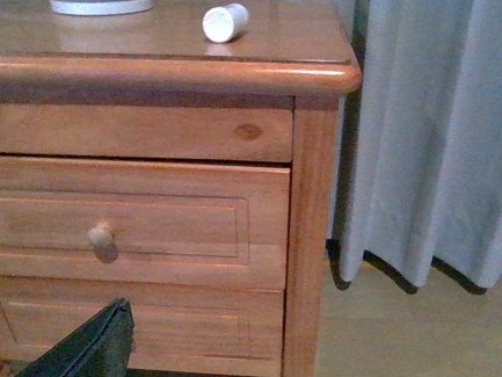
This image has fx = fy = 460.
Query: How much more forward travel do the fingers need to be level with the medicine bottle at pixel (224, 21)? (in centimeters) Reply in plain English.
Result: To be level with the medicine bottle at pixel (224, 21), the gripper must still advance 37.2 centimeters.
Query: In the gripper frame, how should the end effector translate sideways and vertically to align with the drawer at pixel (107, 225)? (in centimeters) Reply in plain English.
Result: Aligning the claw with the drawer at pixel (107, 225) in the tool frame takes 18.7 centimeters to the left and 17.9 centimeters down.
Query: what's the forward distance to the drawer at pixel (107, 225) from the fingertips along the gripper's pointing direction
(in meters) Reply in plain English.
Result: Ignoring sideways offset, the drawer at pixel (107, 225) is ahead of the fingertips along the gripper's pointing direction by 0.328 meters.
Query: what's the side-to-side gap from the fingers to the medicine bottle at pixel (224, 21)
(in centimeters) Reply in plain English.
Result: The side-to-side move that centers the gripper on the medicine bottle at pixel (224, 21) is 6.0 centimeters to the left.
